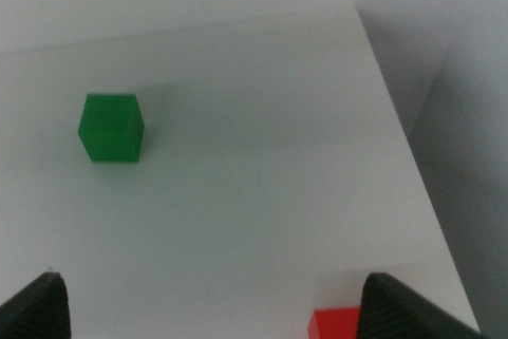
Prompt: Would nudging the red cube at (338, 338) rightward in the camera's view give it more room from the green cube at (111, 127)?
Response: yes

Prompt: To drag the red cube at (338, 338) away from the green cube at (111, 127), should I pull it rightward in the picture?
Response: yes

